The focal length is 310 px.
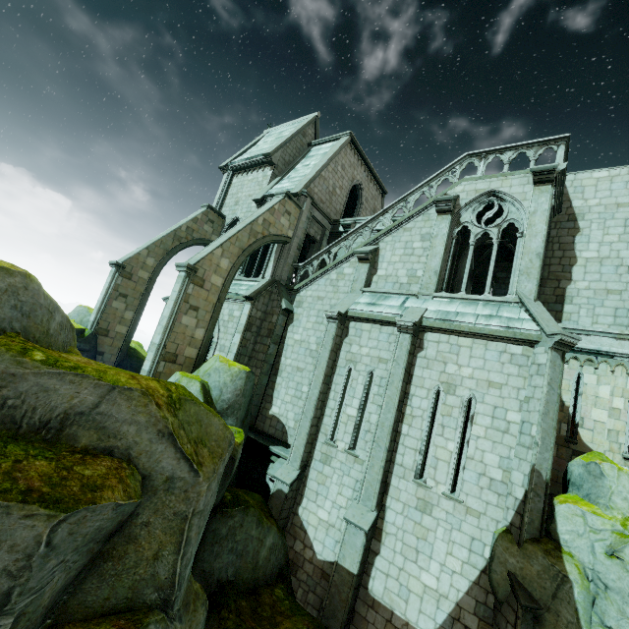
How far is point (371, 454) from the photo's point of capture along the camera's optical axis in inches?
409

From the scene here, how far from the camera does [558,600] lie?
7.14 meters

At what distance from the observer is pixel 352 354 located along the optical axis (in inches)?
496

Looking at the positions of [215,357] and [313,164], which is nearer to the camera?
[215,357]

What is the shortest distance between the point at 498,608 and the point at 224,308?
15.7 m

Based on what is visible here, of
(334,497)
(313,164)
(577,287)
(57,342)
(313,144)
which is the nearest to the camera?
(57,342)

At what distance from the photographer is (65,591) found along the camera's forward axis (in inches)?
168

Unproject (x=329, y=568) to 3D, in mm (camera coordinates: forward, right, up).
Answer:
(10242, 496, -8274)

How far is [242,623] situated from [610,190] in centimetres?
1905

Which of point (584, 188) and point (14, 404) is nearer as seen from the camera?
point (14, 404)

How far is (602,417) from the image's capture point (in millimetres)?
10383

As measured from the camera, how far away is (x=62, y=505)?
12.7 ft

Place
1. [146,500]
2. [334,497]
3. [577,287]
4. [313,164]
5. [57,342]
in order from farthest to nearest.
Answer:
[313,164] > [577,287] > [334,497] > [57,342] > [146,500]

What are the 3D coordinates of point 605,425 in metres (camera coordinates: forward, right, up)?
(10.28, 9.53, -3.61)

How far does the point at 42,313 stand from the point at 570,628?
1312 centimetres

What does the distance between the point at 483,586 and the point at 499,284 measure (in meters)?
13.6

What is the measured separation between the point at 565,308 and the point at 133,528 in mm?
14965

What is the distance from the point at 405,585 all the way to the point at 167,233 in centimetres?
1965

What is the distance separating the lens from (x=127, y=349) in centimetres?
1783

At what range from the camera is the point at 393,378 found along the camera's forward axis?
10.8m

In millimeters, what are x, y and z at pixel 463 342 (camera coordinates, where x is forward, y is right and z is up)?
(10438, 4942, -930)

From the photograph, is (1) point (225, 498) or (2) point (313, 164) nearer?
(1) point (225, 498)

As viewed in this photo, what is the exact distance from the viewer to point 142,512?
17.3 feet
